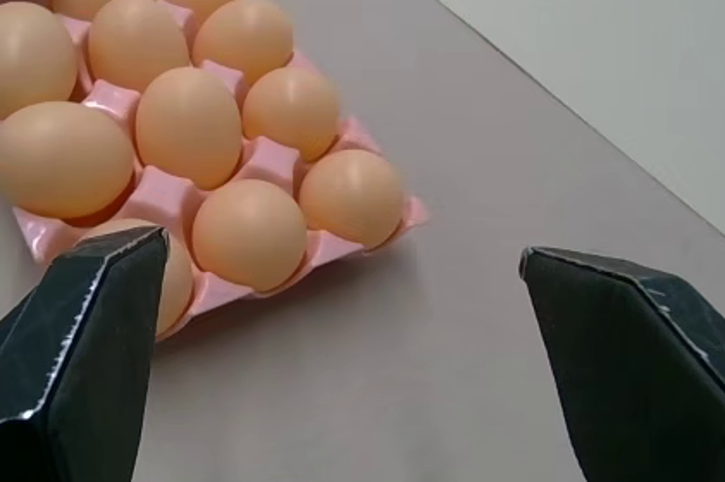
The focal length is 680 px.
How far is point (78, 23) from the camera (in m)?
0.289
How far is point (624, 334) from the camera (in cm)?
7.6
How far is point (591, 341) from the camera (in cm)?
8.3
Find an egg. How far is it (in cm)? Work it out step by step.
Pixel: (250, 226)
Opposite edges: (196, 213), (304, 251)
Size in the image = √((304 − 196)² + (251 − 213)²) = 114 px
Actual size ≈ 3.9 cm
Depth = focal length × actual size / size in the image = 680 × 3.9 / 114 = 23.3 cm
